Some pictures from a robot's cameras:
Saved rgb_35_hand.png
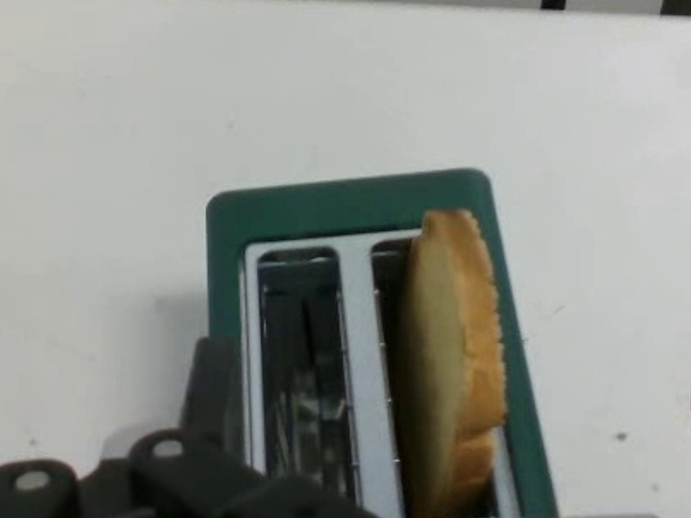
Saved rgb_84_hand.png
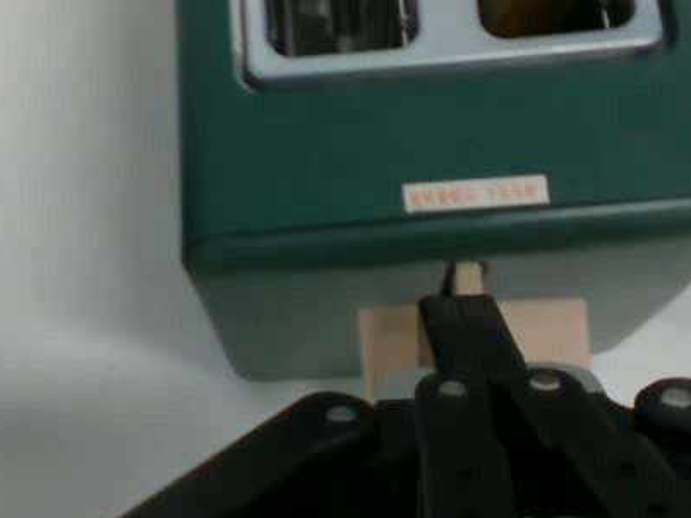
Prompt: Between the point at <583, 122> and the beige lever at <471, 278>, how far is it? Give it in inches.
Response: About 1.6 in

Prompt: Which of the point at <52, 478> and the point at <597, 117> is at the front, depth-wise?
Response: The point at <597, 117>

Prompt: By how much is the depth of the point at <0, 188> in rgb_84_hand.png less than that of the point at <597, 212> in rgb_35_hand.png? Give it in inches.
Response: 9.5 in

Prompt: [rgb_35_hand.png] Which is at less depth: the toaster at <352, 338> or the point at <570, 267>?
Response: The toaster at <352, 338>

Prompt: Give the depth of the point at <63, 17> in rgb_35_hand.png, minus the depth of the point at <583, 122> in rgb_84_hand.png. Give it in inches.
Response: 20.2 in

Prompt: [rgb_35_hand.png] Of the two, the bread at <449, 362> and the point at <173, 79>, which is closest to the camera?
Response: The bread at <449, 362>

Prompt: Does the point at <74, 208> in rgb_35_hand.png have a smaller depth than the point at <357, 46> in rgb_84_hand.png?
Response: No

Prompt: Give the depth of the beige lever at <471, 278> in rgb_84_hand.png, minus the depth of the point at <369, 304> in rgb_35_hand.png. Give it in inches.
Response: -7.4 in

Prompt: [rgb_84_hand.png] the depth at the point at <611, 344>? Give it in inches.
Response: About 13.2 in

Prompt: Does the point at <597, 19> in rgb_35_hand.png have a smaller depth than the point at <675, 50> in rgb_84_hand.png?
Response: No

